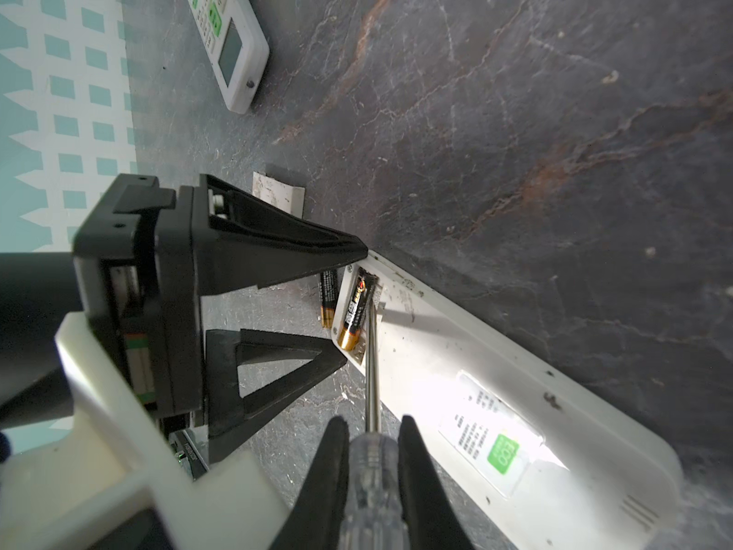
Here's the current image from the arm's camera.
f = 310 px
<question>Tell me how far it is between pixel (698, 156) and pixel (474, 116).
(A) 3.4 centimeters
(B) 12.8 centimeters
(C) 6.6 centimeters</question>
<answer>(C) 6.6 centimeters</answer>
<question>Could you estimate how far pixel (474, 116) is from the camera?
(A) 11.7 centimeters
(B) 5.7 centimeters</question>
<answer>(A) 11.7 centimeters</answer>
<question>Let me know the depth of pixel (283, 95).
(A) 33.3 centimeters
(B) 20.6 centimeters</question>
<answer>(B) 20.6 centimeters</answer>
